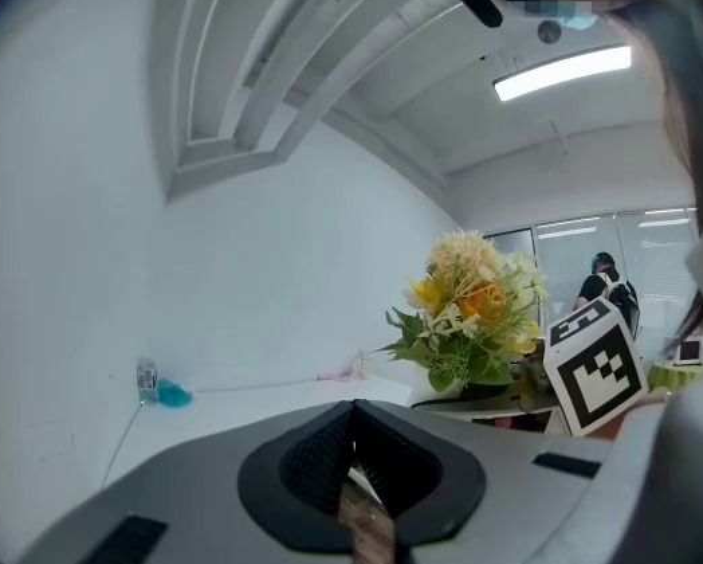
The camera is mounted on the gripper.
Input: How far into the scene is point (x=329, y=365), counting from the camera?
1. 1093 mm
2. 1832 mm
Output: 1
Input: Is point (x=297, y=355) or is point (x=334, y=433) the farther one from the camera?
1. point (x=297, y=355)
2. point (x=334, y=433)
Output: 1
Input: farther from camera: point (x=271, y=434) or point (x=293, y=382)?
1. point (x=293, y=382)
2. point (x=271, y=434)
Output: 1
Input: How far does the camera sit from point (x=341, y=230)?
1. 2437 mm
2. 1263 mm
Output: 2
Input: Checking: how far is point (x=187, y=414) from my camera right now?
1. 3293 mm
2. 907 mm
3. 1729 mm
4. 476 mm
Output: 4
